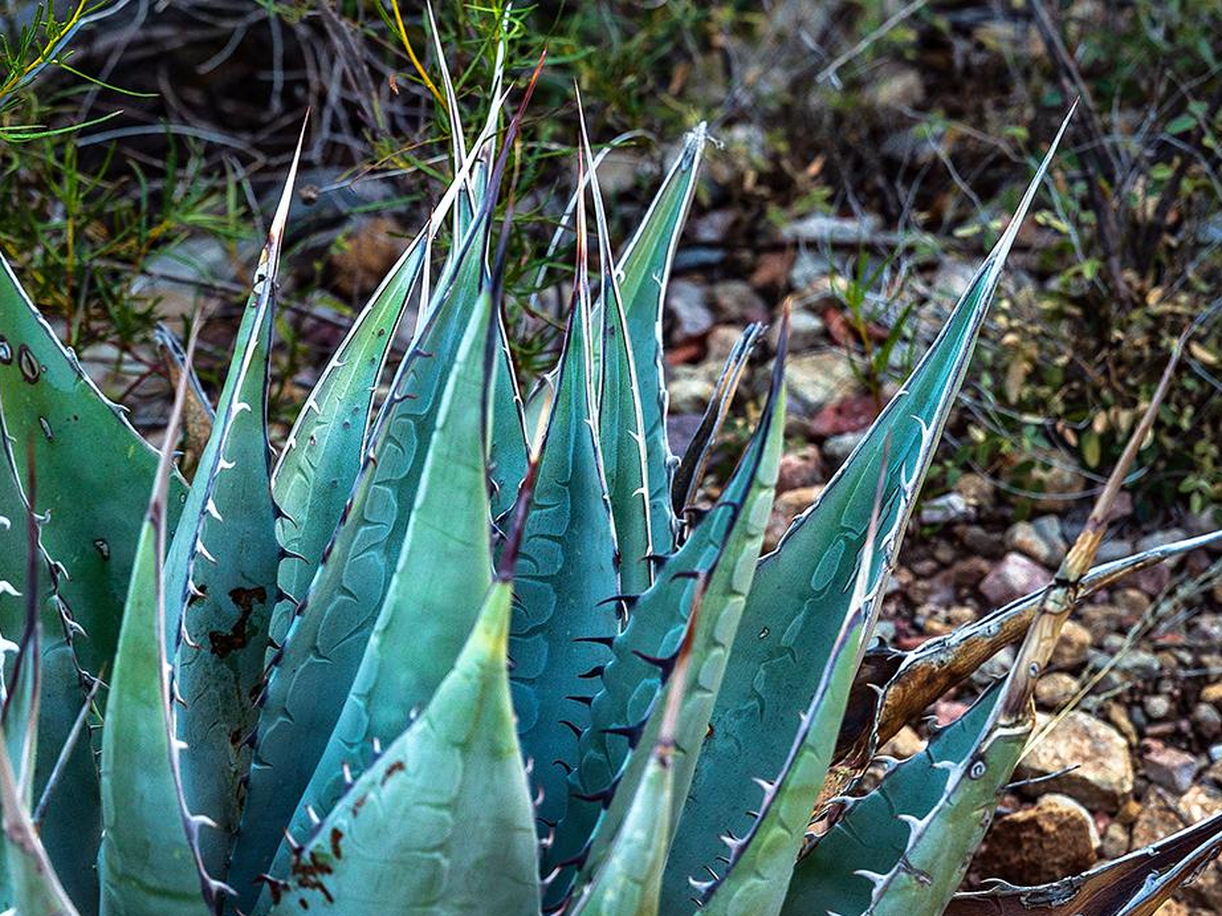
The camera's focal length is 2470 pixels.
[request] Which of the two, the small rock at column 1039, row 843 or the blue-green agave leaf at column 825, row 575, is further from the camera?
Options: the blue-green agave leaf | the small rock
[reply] the small rock
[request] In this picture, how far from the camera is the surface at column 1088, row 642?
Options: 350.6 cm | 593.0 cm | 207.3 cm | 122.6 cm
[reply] 122.6 cm
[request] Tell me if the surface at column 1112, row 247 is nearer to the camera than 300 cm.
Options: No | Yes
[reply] Yes
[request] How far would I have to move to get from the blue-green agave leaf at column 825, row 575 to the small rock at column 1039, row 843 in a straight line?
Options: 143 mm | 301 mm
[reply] 301 mm
